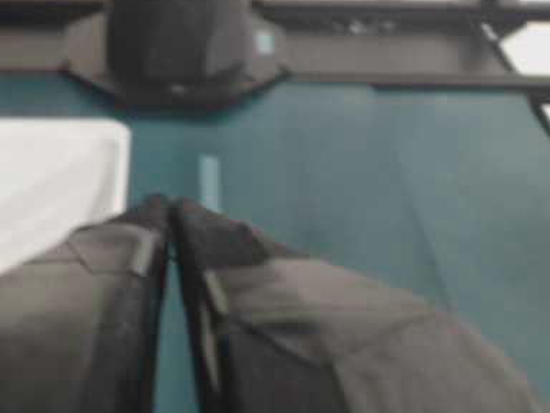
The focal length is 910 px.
Operator: Which is further off, pixel (x=354, y=88) or pixel (x=471, y=190)?
[a] pixel (x=354, y=88)
[b] pixel (x=471, y=190)
Robot: a
Operator: Which is further off, pixel (x=522, y=287) or pixel (x=444, y=132)?
[a] pixel (x=522, y=287)
[b] pixel (x=444, y=132)
Robot: b
Operator: Which is further off, pixel (x=281, y=224) or pixel (x=105, y=23)?
[a] pixel (x=105, y=23)
[b] pixel (x=281, y=224)
Robot: a
Operator: From this vantage point, how far off is pixel (x=267, y=177)?
[a] 108.7 centimeters
[b] 70.0 centimeters
Robot: b
Operator: Let me check the distance from pixel (x=354, y=88) to pixel (x=522, y=287).
[a] 28.4 centimeters
[b] 55.4 centimeters
Robot: a
Operator: Next, the distance between pixel (x=267, y=177) and pixel (x=281, y=224).
[a] 2.2 centimeters
[b] 6.1 centimeters
[c] 3.6 centimeters
Robot: b
